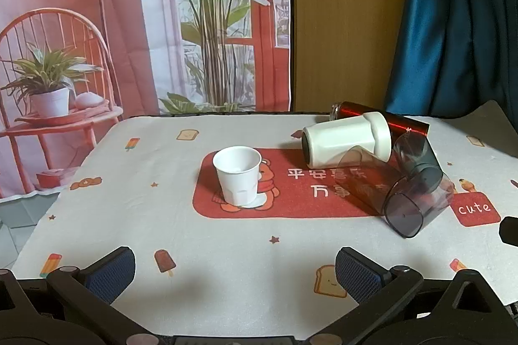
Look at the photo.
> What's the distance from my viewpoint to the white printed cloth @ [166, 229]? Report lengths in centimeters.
40.8 centimeters
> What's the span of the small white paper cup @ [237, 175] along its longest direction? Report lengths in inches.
3.4 inches
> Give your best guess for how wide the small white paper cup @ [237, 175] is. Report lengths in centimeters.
5.5 centimeters
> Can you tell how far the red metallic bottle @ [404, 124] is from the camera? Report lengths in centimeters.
50.1 centimeters
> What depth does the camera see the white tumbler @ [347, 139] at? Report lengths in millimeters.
451 millimeters
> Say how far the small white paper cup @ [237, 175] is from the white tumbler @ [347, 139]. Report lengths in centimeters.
18.4 centimeters
